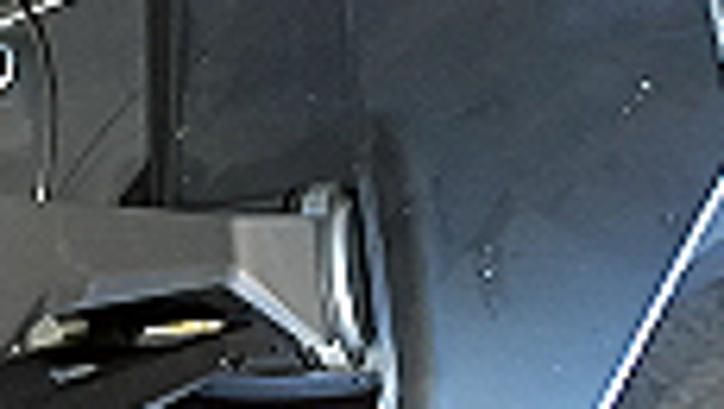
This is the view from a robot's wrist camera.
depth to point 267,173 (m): 0.46
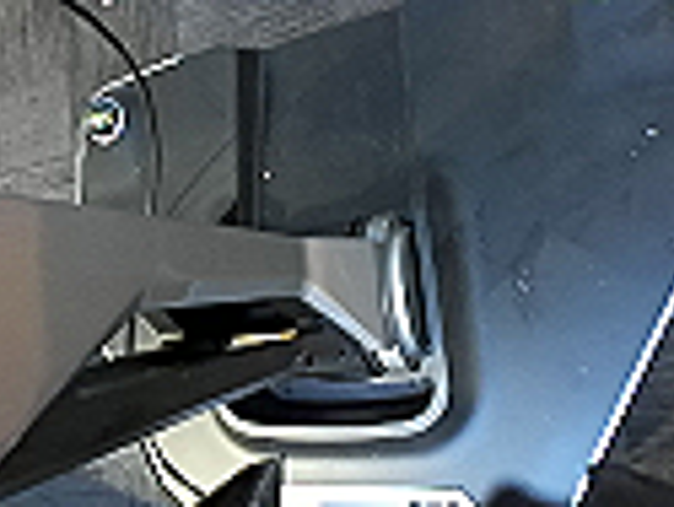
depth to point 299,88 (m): 0.53
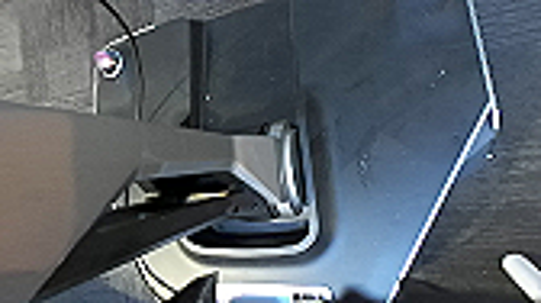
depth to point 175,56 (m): 0.51
